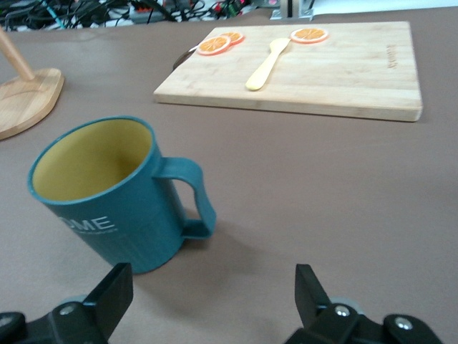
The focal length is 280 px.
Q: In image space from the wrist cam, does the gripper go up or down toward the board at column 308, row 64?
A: up
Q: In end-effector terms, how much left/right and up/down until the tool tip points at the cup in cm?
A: 5.8 left, 5.3 up
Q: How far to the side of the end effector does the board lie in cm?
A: 11.5 right
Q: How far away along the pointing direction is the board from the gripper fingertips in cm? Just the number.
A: 23.2
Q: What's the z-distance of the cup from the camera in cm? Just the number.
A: 15.2
